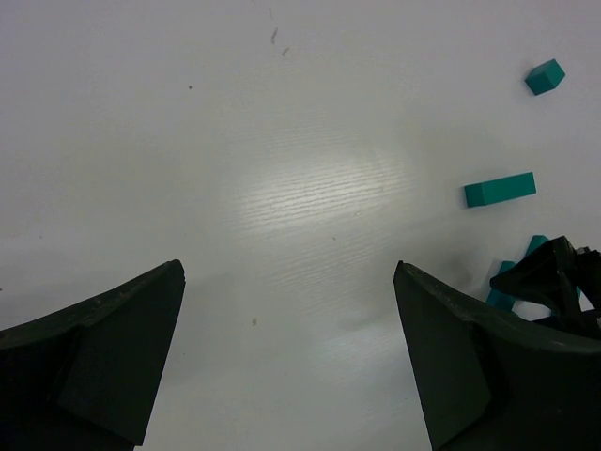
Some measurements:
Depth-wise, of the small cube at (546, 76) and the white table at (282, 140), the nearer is the white table.
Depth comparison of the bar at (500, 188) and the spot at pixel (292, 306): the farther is the bar at (500, 188).
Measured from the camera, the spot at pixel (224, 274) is 31.9 cm away.
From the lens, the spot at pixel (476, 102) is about 41.2 cm away.
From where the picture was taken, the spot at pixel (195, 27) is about 31.8 cm away.
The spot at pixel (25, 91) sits 27.7 cm from the camera.
